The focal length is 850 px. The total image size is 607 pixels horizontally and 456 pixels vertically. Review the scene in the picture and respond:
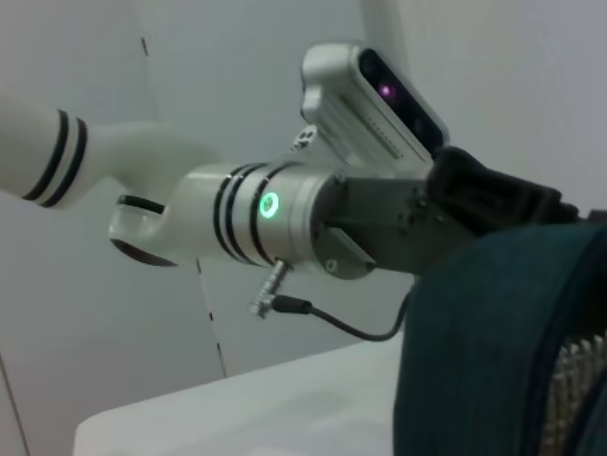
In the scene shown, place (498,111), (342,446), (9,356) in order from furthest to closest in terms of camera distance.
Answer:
(9,356), (498,111), (342,446)

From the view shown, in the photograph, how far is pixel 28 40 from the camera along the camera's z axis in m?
1.488

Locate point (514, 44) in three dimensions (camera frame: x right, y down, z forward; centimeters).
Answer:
(24.4, -21.2, 100.6)

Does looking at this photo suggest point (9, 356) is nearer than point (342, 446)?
No

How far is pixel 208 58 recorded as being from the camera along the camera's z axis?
1.487 meters

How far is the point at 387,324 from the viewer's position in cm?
155.3

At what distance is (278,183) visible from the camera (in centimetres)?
45.2

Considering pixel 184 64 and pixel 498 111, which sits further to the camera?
pixel 184 64

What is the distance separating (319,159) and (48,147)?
0.517 ft

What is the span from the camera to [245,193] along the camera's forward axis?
46.8 cm

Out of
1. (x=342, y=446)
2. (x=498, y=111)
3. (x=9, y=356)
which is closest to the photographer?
(x=342, y=446)

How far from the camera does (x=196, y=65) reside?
58.61 inches

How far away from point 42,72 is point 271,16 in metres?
0.415

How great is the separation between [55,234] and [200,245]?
1.025 metres

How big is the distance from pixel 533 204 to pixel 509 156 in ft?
2.609

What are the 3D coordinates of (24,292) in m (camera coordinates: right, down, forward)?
(-0.480, 0.110, 1.452)

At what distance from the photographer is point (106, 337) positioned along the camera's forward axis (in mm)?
1500

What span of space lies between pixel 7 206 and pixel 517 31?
2.913 feet

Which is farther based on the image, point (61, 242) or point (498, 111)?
point (61, 242)

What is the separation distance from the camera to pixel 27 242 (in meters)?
1.447

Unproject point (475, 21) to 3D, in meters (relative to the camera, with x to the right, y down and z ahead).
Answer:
(0.219, -0.262, 1.106)

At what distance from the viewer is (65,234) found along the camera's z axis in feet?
4.796

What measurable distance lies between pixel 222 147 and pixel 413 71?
0.359 meters
